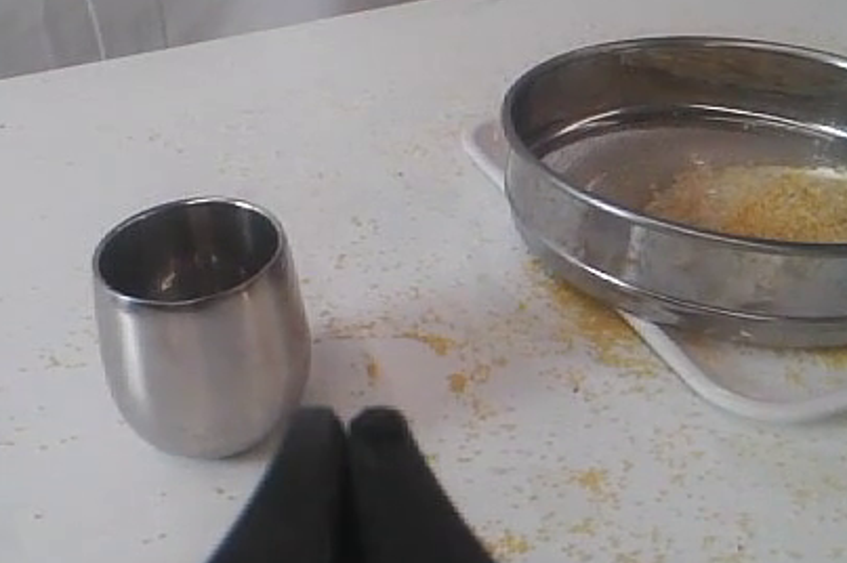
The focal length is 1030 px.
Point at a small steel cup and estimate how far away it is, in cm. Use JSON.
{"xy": [200, 316], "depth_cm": 33.2}
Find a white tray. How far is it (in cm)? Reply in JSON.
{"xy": [766, 385], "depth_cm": 38.4}
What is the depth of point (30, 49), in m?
0.77
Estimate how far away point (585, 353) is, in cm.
40.7
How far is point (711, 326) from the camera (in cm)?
39.7
